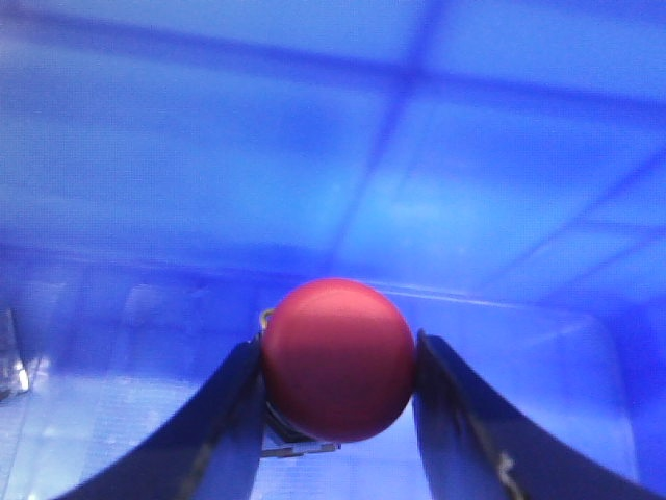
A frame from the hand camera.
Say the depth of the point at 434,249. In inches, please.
7.0 inches
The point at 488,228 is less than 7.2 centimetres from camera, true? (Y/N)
N
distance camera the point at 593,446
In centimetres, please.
20.7 centimetres
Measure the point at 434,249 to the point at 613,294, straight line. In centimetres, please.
8.2 centimetres
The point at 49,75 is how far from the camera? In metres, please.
0.106 metres
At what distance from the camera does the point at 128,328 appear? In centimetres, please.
19.8 centimetres
